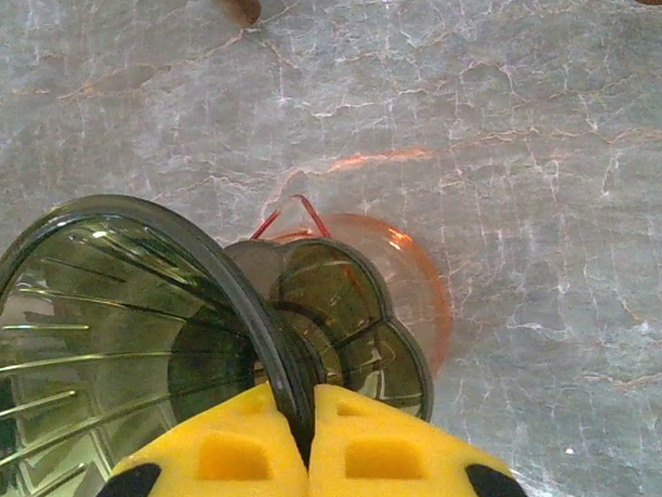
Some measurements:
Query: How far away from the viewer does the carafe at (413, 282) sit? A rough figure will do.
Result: ~25 cm
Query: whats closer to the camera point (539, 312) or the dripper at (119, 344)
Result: the dripper at (119, 344)
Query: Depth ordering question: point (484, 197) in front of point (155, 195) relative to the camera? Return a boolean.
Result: true
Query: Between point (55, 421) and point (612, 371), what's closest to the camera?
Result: point (55, 421)
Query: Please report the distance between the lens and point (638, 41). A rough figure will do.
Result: ~22 cm
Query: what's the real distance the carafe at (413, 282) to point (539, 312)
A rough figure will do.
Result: ~6 cm
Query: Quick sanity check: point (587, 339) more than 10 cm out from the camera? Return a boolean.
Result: true
